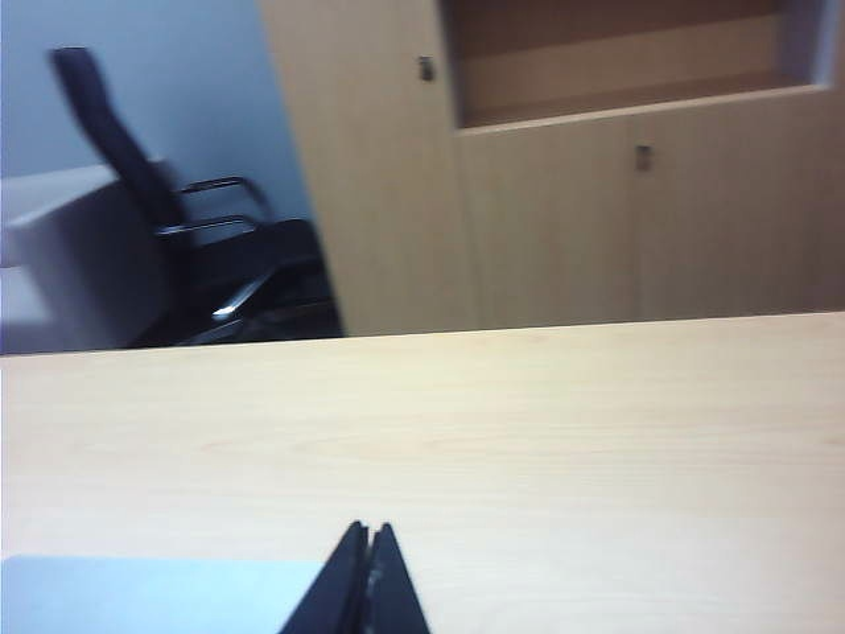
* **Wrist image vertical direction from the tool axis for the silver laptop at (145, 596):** down
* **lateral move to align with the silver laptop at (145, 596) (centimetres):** left 20.3
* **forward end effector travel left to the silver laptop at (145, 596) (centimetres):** 20.2
